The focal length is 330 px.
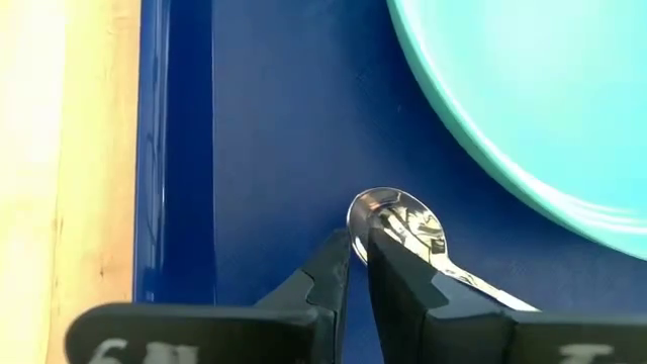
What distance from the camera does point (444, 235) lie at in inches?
5.44

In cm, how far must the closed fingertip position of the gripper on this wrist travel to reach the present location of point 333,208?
2.7

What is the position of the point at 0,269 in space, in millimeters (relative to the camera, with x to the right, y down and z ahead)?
(-116, 30, 116)

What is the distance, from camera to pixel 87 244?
0.12 metres

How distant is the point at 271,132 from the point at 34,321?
0.355ft

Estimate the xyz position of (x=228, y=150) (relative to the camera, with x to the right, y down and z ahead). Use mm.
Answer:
(-39, -14, 132)

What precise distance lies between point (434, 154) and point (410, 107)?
0.02 meters

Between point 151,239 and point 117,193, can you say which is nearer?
point 151,239

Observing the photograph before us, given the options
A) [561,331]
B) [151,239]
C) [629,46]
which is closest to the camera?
[561,331]

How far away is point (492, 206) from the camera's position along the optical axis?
0.471 ft

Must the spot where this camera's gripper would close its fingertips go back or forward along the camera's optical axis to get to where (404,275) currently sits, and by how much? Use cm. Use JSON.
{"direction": "back", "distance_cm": 3.8}

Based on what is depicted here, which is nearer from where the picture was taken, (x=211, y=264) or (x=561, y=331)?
(x=561, y=331)

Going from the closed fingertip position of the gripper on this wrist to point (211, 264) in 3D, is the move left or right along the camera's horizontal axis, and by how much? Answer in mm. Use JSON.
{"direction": "left", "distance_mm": 53}

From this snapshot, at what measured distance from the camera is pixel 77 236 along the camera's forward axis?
0.12m

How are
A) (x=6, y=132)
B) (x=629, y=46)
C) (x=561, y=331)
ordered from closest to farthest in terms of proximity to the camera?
(x=561, y=331) < (x=6, y=132) < (x=629, y=46)

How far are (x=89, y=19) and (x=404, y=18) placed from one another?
0.13 m

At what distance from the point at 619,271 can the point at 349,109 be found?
142 millimetres

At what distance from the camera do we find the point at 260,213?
130mm

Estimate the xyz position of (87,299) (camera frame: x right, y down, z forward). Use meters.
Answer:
(-0.087, 0.042, 0.118)

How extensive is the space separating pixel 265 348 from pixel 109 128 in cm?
13.0

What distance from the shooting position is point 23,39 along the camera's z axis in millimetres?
132

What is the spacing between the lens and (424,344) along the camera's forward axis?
6.0cm

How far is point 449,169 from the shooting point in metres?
0.14

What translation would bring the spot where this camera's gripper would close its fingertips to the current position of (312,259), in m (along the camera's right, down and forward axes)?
(-0.013, -0.001, -0.029)

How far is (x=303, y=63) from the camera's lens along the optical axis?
0.470ft

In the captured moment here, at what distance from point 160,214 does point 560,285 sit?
16.4cm

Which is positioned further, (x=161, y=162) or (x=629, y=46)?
(x=629, y=46)
